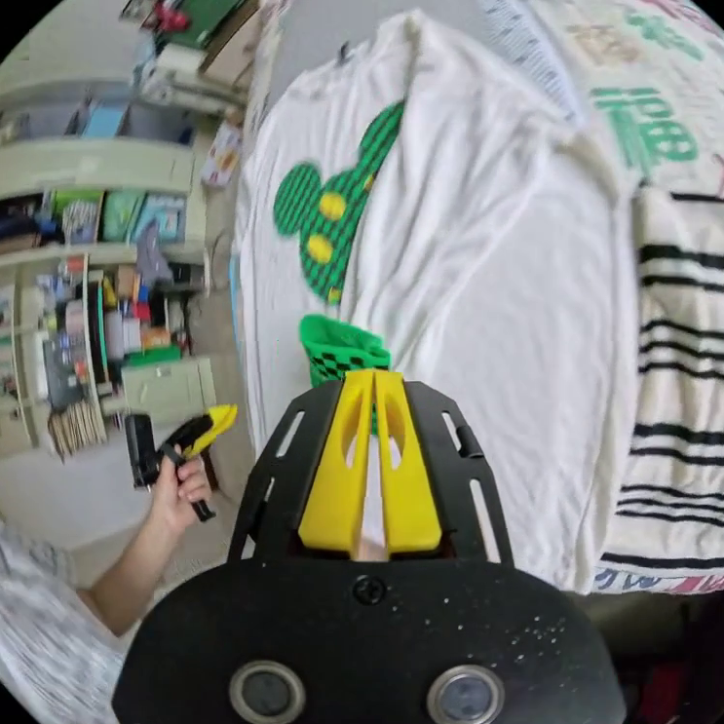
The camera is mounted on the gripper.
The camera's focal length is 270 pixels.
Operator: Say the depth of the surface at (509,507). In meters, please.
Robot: Close to 0.226m.
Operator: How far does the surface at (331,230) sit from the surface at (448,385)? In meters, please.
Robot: Straight line: 0.254m.
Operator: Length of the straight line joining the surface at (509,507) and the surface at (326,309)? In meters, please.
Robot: Looks like 0.331m.
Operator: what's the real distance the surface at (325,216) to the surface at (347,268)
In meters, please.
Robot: Looks like 0.092m.
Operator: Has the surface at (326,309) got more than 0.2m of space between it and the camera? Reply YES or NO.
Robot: YES
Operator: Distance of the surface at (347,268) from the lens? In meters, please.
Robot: It's 0.336m away.
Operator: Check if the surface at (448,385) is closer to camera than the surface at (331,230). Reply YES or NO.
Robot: YES
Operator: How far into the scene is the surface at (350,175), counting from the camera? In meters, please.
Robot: It's 0.317m away.
